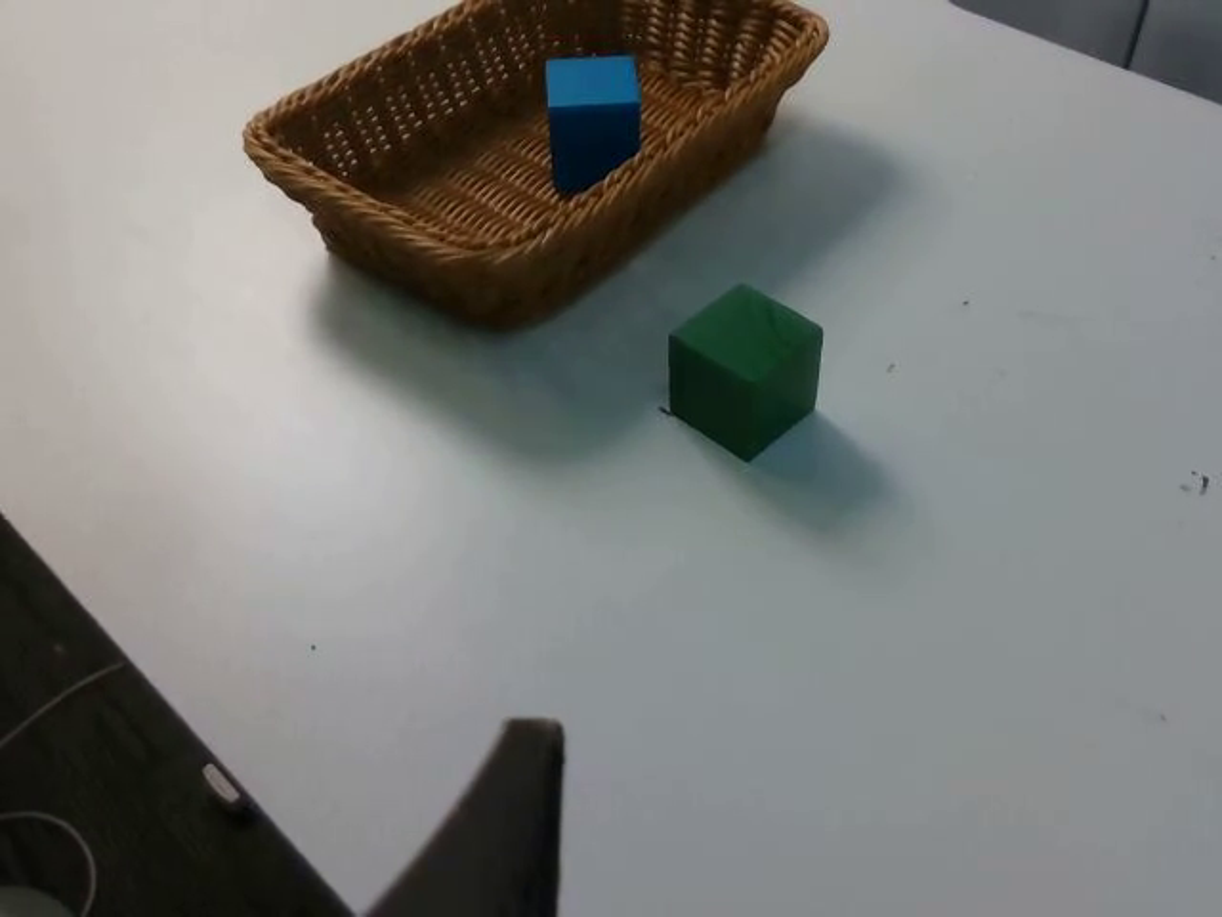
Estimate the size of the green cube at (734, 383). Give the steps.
Actual size ≈ 6.7 cm
Edge pixels: (703, 431), (784, 306)
Apparent size = sqrt((784 - 703)^2 + (431 - 306)^2) = 149 px
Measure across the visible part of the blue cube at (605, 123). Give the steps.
Actual size ≈ 4.8 cm
Edge pixels: (551, 127), (640, 121)
Apparent size = sqrt((640 - 551)^2 + (127 - 121)^2) = 89 px
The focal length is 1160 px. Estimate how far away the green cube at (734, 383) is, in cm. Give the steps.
Depth = focal length * actual size / apparent size = 1160 * 6.7 / 149 = 52.2 cm
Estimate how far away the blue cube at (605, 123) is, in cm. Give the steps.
Depth = focal length * actual size / apparent size = 1160 * 4.8 / 89 = 62.6 cm
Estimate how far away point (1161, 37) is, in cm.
77.9
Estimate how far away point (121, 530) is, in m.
0.52
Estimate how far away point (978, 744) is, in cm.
43.4
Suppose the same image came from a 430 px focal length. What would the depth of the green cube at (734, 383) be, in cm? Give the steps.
Depth = focal length * actual size / apparent size = 430 * 6.7 / 149 = 19.3 cm
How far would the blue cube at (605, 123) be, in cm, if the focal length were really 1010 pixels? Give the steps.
Depth = focal length * actual size / apparent size = 1010 * 4.8 / 89 = 54.5 cm
